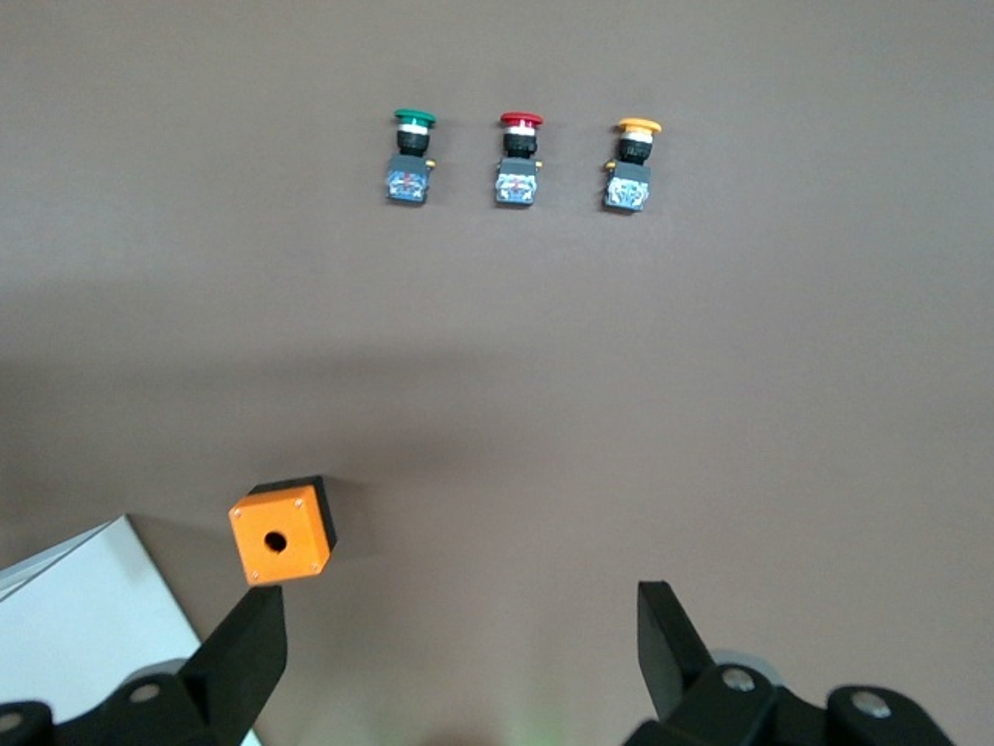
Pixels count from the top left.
Operator check: the orange box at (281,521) left or right of TCP? Format: JSON -> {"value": "left"}
Question for the scene: gripper goes 30 inches ahead in its facing direction — is the orange box still beyond it? Format: JSON -> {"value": false}
